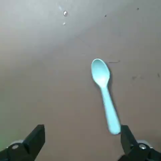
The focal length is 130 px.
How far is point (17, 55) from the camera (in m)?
0.319
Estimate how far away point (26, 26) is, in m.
0.295
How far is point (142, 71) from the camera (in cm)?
24.5
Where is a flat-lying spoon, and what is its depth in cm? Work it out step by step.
Location: (104, 94)
Edges: (97, 59), (116, 134)
Apparent size = sqrt((116 - 97)**2 + (134 - 59)**2) = 77 px
Physical size ~ 16.8 cm
Depth = focal length * physical size / apparent size = 130 * 16.8 / 77 = 28.4 cm
